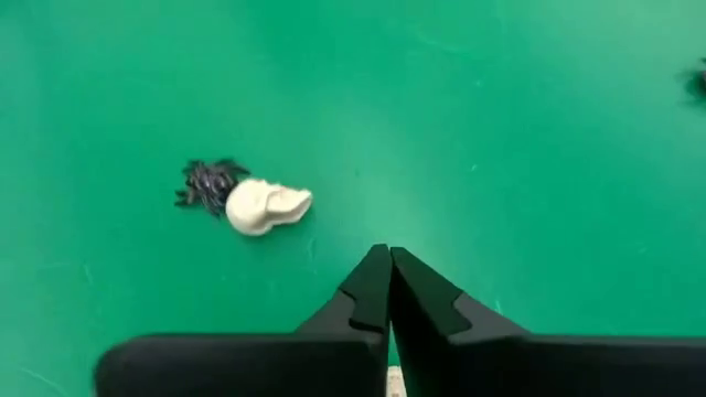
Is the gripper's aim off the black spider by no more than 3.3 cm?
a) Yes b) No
b
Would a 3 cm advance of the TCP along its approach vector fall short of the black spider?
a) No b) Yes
b
